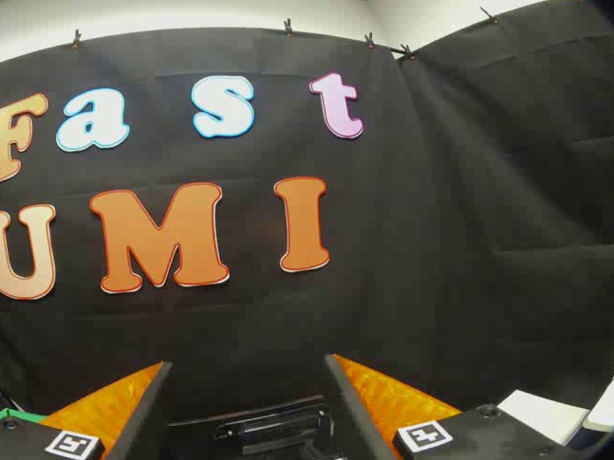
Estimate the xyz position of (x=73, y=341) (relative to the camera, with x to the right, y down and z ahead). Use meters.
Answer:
(-0.706, 0.404, 0.702)

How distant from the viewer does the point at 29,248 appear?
2.145 feet

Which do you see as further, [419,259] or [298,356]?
[419,259]

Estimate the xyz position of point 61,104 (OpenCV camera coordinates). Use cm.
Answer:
(-76.8, -49.5, 69.8)

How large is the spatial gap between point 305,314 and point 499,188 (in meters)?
0.858

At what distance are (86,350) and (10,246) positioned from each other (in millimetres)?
458

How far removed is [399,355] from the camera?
3.551 ft

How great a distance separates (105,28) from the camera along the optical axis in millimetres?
759

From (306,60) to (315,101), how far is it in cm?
22.4

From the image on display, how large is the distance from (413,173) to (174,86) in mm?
919

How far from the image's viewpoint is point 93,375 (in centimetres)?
72.1

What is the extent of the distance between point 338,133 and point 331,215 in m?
0.336

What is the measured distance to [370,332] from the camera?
3.452 feet

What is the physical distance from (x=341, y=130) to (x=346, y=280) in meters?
0.589

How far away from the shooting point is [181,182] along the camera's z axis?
0.841 meters

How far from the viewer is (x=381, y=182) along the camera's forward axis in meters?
1.085

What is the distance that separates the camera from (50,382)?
66.7 centimetres

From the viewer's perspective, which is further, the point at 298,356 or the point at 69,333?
the point at 298,356

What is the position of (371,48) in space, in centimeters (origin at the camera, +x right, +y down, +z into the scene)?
(34.0, -93.0, 116.1)

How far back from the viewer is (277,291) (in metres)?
0.935

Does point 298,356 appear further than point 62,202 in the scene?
Yes
